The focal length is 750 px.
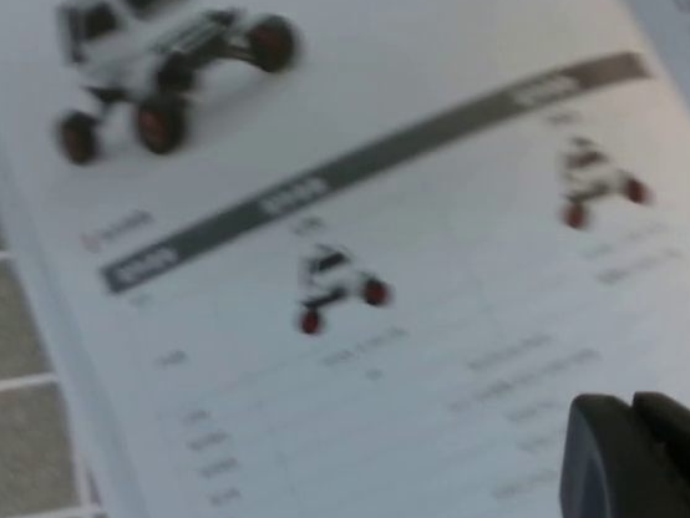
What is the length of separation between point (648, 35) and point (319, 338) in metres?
0.146

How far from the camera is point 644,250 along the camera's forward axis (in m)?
0.229

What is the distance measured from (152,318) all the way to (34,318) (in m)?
0.039

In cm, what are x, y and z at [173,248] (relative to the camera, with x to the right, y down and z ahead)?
(-5.6, -0.3, 24.5)

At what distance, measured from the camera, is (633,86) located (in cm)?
24.5

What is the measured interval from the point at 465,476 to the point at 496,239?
0.232 ft

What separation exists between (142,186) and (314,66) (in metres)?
0.069

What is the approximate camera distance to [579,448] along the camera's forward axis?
10.8 centimetres

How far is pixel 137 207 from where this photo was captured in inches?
9.79

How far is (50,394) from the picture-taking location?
23.8 centimetres

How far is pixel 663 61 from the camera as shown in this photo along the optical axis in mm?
248

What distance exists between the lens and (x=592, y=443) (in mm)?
101

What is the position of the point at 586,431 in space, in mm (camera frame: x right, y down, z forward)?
(33, 24, 105)

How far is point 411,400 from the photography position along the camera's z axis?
225 mm

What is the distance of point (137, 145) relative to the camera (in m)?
0.252

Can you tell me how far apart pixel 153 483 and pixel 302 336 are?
0.064 metres

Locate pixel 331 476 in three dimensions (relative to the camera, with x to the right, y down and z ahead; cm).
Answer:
(-0.4, 6.6, 22.7)

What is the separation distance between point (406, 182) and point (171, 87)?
0.286 feet
